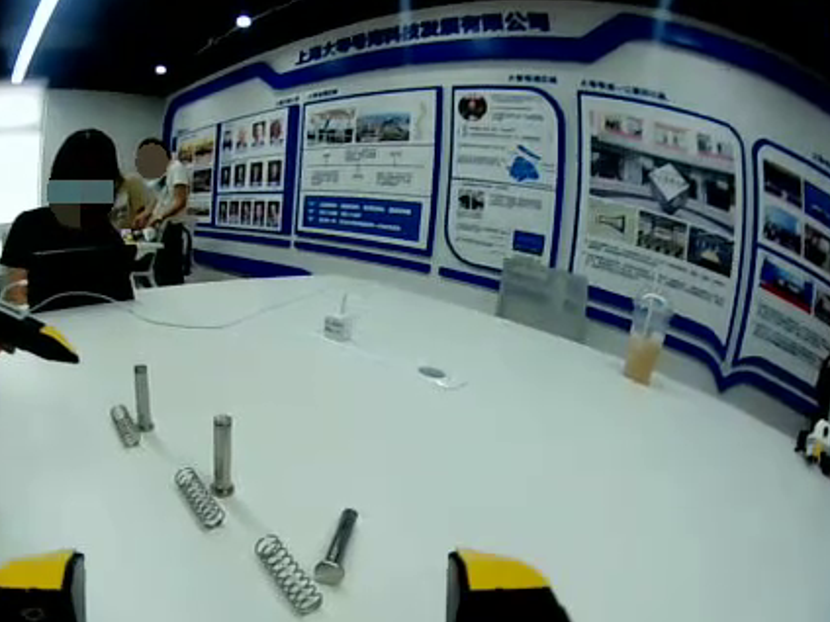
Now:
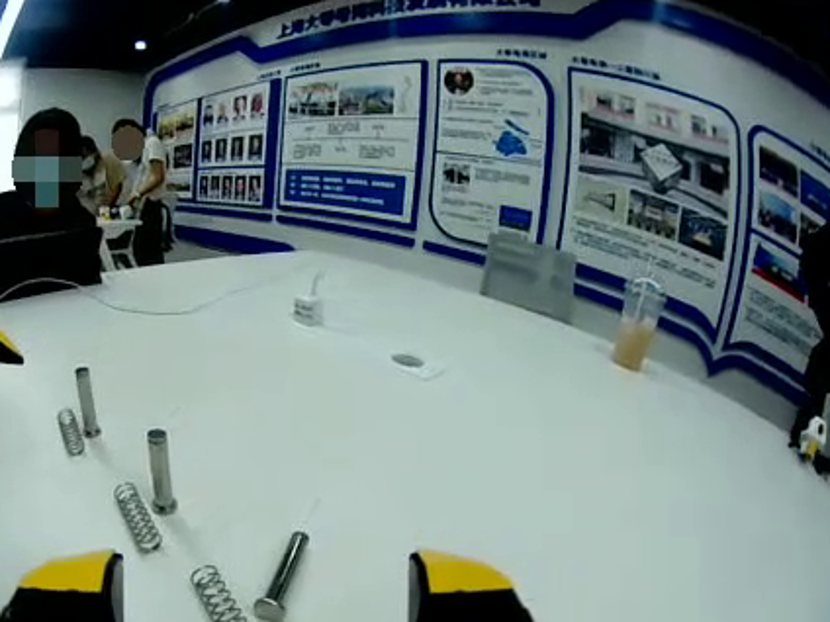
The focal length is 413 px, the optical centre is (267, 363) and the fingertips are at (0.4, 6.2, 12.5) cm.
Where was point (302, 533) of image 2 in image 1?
[351, 510]
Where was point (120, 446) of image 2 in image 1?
[172, 441]
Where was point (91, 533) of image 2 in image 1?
[148, 515]
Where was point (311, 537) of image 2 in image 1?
[358, 515]
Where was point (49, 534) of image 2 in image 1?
[106, 517]
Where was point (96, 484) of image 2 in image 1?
[153, 471]
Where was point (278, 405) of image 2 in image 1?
[318, 408]
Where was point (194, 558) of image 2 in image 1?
[255, 532]
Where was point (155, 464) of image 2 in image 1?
[218, 451]
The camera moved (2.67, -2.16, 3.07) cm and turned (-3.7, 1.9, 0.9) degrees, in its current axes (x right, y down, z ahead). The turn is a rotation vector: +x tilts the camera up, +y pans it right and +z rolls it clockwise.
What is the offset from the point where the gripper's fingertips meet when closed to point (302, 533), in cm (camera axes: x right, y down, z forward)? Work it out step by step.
In image 1: (351, 510)
Lens distortion: small
Without the rotation = (351, 510) rotated by (3.7, -1.9, -0.9) degrees = (337, 479)
Shift in y = 479 − 533 = -54 px
Pixels from centre = 479 − 363 = 116 px
Depth = (focal length × move down − pixels from centre × move ahead) / shift = (413 × (-2.16) − 116 × 3.07) / (-54) = (-892.08 − 356.12) / (-54) = -1248.2 / (-54) = 23.1 cm
Right of the camera ≈ 2.1 cm
Down from the camera ≈ 10.1 cm
From the fingertips = (right, down, depth) − fingertips = (2.1, 10.1, 23.1) − (0.4, 6.2, 12.5) = (1.7, 3.9, 10.6) cm
Between the fingers? no
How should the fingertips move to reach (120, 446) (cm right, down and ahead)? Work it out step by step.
In image 1: (172, 441)
Lens distortion: too large to triangulate
Depth by eye ≈ 30.5 cm
Right of the camera ≈ -11.5 cm
Down from the camera ≈ 6.5 cm
From the fingertips = (right, down, depth) − fingertips = (-11.5, 6.5, 30.5) − (0.4, 6.2, 12.5) = (-11.9, 0.3, 18.0) cm
Between the fingers? no
